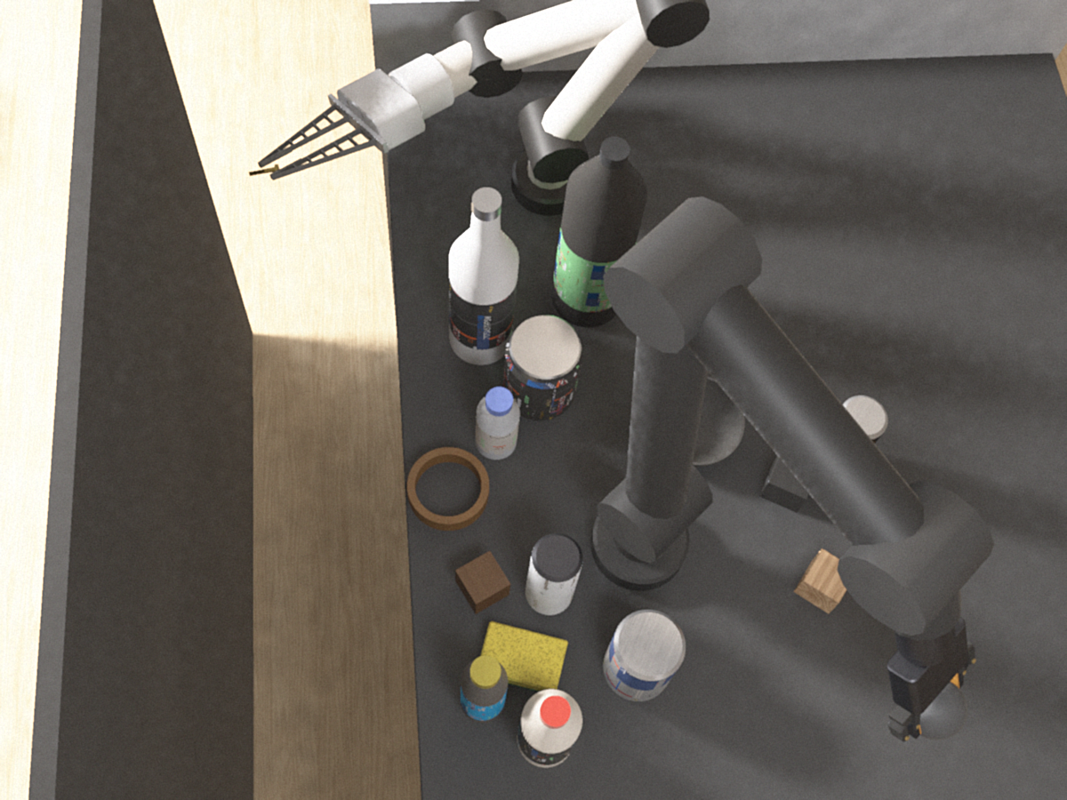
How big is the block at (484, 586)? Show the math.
Actual size ≈ 5.1 cm
Endpoints: (470, 562), (494, 602)
Apparent size = sqrt((494 - 470)^2 + (602 - 562)^2) = 47 px
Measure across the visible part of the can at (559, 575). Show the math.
Actual size ≈ 5.1 cm
Endpoints: (529, 568), (577, 580)
Apparent size = sqrt((577 - 529)^2 + (580 - 568)^2) = 49 px
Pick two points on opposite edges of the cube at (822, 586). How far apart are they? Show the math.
Actual size ≈ 5.8 cm
Endpoints: (812, 603), (839, 559)
Apparent size = sqrt((839 - 812)^2 + (603 - 559)^2) = 52 px
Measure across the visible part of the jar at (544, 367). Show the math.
Actual size ≈ 8.5 cm
Endpoints: (504, 364), (579, 371)
Apparent size = sqrt((579 - 504)^2 + (371 - 364)^2) = 75 px
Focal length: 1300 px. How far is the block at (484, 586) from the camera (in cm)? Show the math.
Distance = focal length * actual size / apparent size = 1300 * 5.1 / 47 = 141.1 cm
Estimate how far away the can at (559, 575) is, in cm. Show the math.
Distance = focal length * actual size / apparent size = 1300 * 5.1 / 49 = 135.3 cm
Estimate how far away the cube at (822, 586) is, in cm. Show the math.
Distance = focal length * actual size / apparent size = 1300 * 5.8 / 52 = 145.0 cm
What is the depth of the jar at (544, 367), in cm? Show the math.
Distance = focal length * actual size / apparent size = 1300 * 8.5 / 75 = 147.3 cm
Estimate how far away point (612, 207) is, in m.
1.38
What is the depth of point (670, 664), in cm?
131.8
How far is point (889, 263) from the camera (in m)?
1.66
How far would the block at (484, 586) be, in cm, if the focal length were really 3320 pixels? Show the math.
Distance = focal length * actual size / apparent size = 3320 * 5.1 / 47 = 360.3 cm
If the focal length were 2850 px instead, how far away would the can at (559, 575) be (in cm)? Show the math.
Distance = focal length * actual size / apparent size = 2850 * 5.1 / 49 = 296.6 cm
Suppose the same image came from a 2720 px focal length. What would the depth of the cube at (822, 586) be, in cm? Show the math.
Distance = focal length * actual size / apparent size = 2720 * 5.8 / 52 = 303.4 cm
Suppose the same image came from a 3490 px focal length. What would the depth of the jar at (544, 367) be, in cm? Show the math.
Distance = focal length * actual size / apparent size = 3490 * 8.5 / 75 = 395.5 cm
